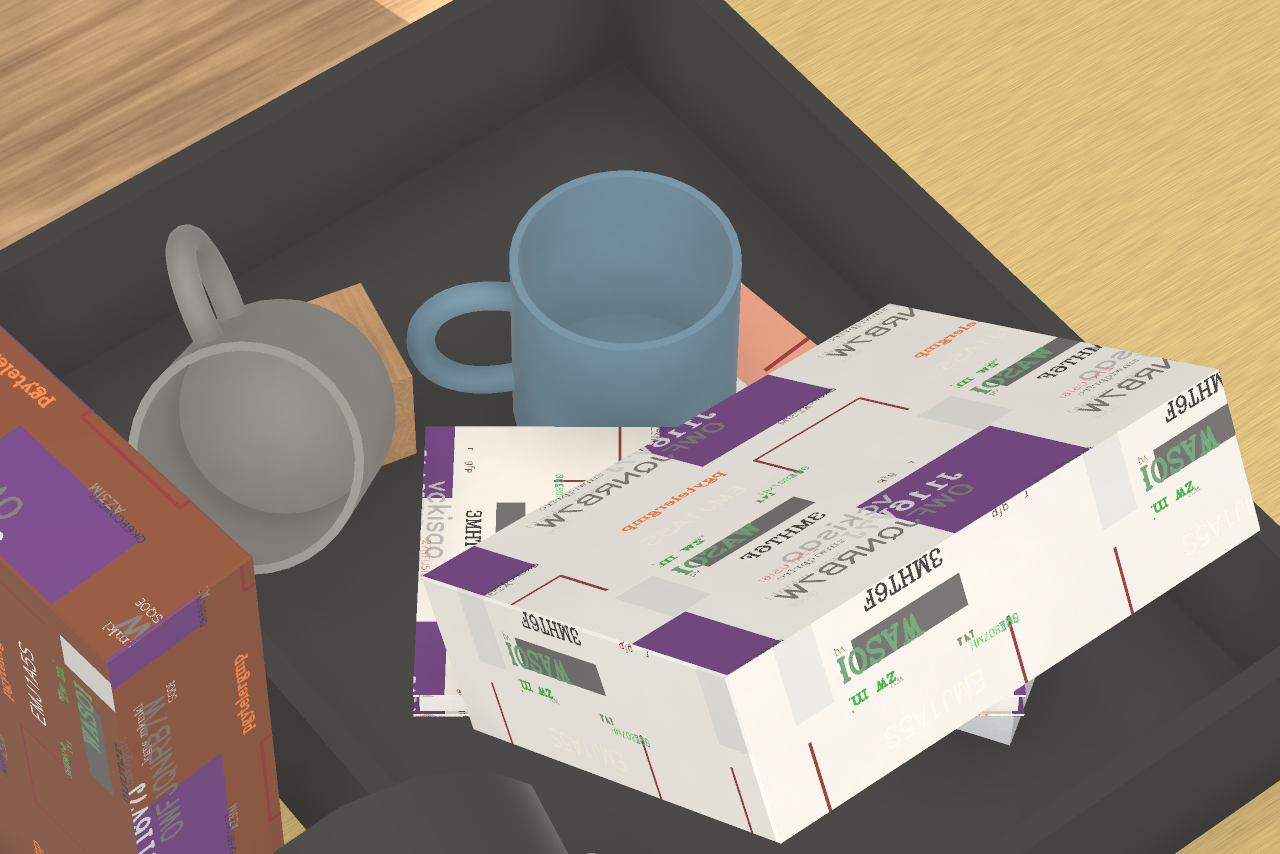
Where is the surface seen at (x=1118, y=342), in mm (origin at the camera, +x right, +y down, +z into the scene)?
(174, -31, 1552)

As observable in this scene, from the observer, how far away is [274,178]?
1537mm

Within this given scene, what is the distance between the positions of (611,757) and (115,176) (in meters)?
1.149

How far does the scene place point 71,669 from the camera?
48.63 inches

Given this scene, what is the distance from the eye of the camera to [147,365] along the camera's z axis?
153.8 centimetres

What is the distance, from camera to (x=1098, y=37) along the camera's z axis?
1.643 metres

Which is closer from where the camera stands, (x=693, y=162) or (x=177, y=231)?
(x=177, y=231)

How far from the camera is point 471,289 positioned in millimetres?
1468

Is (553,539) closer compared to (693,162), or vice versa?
(553,539)

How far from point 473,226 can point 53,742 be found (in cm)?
35.4

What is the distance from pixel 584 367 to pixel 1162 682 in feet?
0.739

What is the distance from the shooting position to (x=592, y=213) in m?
1.501

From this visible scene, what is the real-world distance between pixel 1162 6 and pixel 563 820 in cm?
43.7

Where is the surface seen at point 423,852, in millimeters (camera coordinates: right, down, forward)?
(-46, 90, 905)

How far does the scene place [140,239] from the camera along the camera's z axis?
4.952 ft

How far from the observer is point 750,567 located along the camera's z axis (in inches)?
50.36

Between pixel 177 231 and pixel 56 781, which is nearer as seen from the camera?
pixel 56 781

